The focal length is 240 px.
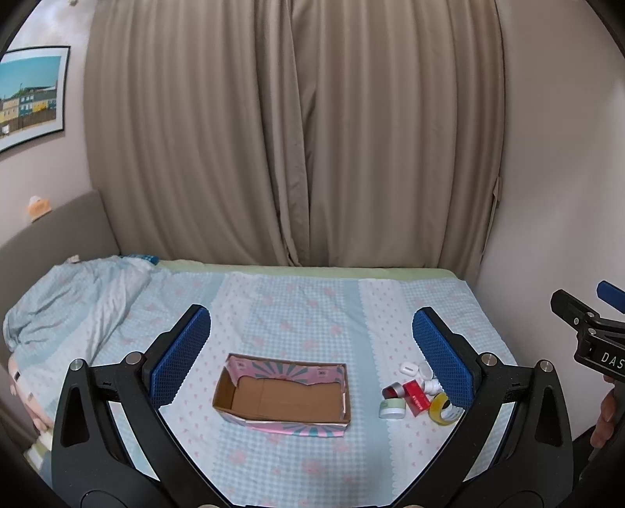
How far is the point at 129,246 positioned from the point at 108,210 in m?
0.240

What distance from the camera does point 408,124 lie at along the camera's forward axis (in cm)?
78.5

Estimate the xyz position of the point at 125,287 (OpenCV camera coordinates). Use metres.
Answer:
(-0.759, 0.176, 0.742)

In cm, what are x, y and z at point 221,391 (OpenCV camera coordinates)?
(-21.4, 34.3, 45.2)

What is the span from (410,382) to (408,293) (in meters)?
0.416

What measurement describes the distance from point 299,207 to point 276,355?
610 millimetres

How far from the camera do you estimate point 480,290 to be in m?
1.008

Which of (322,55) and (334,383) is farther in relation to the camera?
(322,55)

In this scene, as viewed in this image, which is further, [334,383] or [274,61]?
[274,61]

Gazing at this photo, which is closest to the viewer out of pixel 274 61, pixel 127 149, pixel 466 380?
pixel 466 380

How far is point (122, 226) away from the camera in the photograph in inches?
39.41

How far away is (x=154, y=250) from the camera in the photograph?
107.7cm

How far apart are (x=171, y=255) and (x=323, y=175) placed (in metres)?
0.879

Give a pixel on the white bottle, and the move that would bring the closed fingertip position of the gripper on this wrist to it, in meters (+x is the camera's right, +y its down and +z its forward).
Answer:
(431, 386), offset (0.309, 0.339, 0.363)

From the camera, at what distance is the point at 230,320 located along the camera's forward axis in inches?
28.84

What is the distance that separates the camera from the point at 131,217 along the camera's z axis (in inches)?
39.32

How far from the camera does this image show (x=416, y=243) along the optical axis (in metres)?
1.018

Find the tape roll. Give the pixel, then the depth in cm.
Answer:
(443, 408), 41.0 cm

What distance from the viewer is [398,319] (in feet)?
2.474
